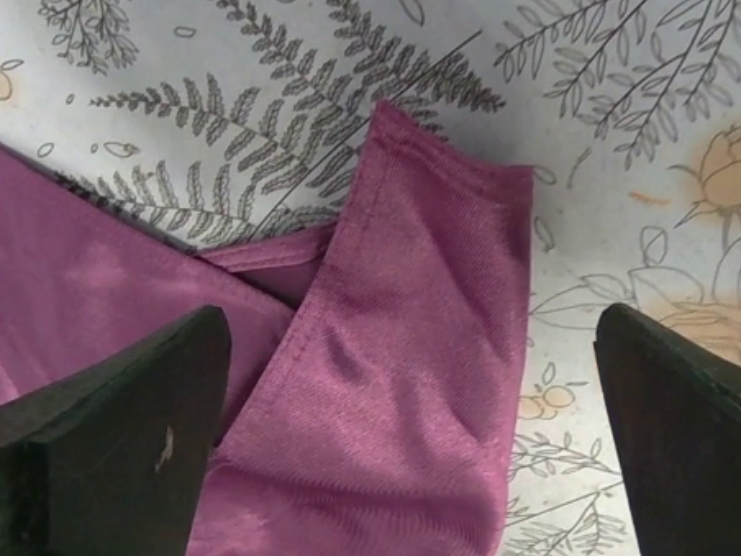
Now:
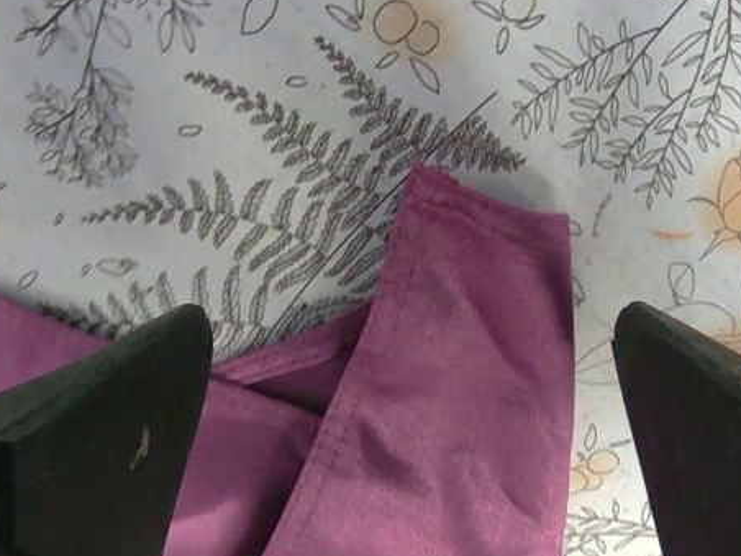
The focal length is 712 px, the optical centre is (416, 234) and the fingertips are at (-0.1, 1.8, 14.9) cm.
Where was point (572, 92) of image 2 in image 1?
[559, 42]
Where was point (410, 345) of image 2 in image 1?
[373, 266]
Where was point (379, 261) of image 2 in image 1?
[353, 182]
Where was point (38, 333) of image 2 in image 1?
[54, 200]
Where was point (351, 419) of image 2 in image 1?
[319, 320]
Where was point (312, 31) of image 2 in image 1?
out of view
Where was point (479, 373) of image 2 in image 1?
[437, 303]
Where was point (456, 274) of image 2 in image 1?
[418, 211]
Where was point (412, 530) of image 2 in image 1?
[366, 426]
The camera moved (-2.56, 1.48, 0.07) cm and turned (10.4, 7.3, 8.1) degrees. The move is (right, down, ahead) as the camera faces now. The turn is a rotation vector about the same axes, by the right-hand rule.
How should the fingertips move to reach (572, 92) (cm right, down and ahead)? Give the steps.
In image 1: (559, 42)
Lens distortion: small
Corrected for the turn = (559, 42) rotated by (-10.4, -7.3, -8.1) degrees = (445, 166)
Shift in x = 445 - 572 = -127 px
Pixels from centre = 445 - 416 = 29 px
Depth = (focal length × move right - pixels from centre × move ahead) / shift = (712 × (-2.56) - 29 × 0.07) / (-127) = (-1822.72 - 2.03) / (-127) = -1824.75 / (-127) = 14.4 cm
Right of the camera = (x - centre x) × depth / focal length = (572 - 416) × 14.4 / 712 = 3.2 cm
Down from the camera = (y - centre y) × depth / focal length = (92 - 234) × 14.4 / 712 = -2.9 cm
From the fingertips = (right, down, depth) - fingertips = (3.2, -2.9, 14.4) - (-0.1, 1.8, 14.9) = (3.3, -4.7, -0.5) cm
Would closing now pinch that exact spot? no
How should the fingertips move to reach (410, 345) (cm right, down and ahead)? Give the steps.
In image 1: (373, 266)
Lens distortion: small
Corrected for the turn = (373, 266) rotated by (-10.4, -7.3, -8.1) degrees = (293, 412)
Shift in x = 293 - 410 = -117 px
Pixels from centre = 293 - 416 = -123 px
Depth = (focal length × move right - pixels from centre × move ahead) / shift = (712 × (-2.56) - (-123) × 0.07) / (-117) = (-1822.72 - (-8.61)) / (-117) = -1814.11 / (-117) = 15.5 cm
Right of the camera = (x - centre x) × depth / focal length = (410 - 416) × 15.5 / 712 = -0.1 cm
Down from the camera = (y - centre y) × depth / focal length = (345 - 234) × 15.5 / 712 = 2.4 cm
From the fingertips = (right, down, depth) - fingertips = (-0.1, 2.4, 15.5) - (-0.1, 1.8, 14.9) = (0.0, 0.6, 0.6) cm
Would closing now pinch that exact spot? yes
